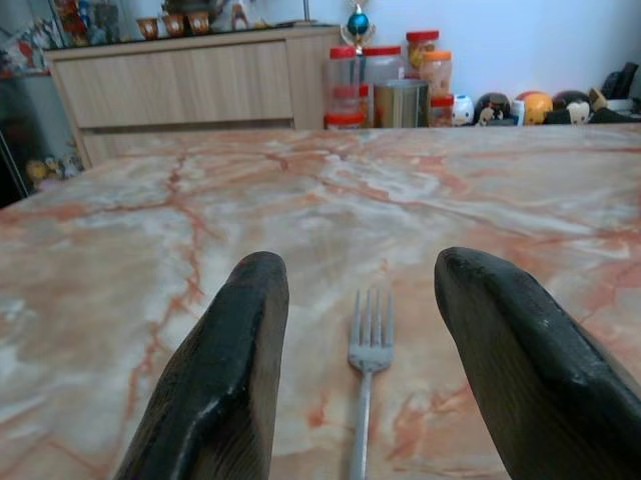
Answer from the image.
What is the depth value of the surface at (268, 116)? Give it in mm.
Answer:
893
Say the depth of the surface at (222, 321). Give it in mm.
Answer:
68
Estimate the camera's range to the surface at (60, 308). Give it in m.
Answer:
0.291
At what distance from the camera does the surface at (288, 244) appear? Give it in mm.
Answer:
352
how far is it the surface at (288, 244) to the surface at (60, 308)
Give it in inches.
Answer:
7.1
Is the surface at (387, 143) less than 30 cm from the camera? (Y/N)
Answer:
N
